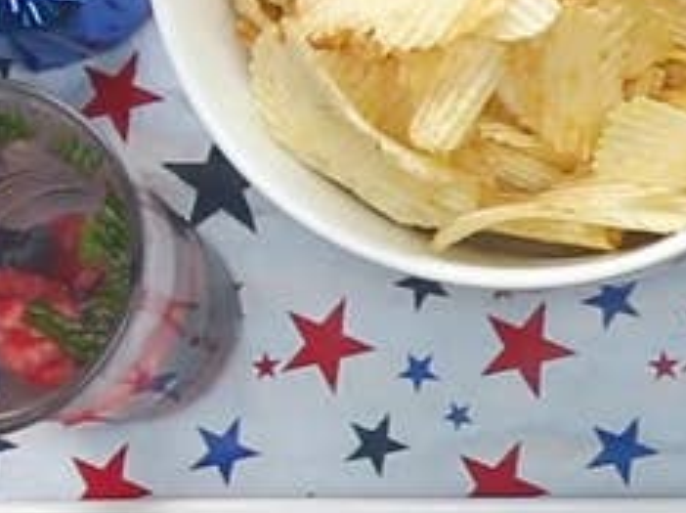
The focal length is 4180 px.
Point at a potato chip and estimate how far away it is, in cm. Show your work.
Pixel: (350, 139)
Edges: (250, 60), (458, 218)
Apparent size = √((458 − 250)² + (218 − 60)²) = 261 px
Real size ≈ 5.4 cm
Depth = focal length × real size ÷ apparent size = 4180 × 5.4 ÷ 261 = 86.5 cm
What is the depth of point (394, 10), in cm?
82.6
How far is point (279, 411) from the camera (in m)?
0.967
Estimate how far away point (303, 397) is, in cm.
96.6
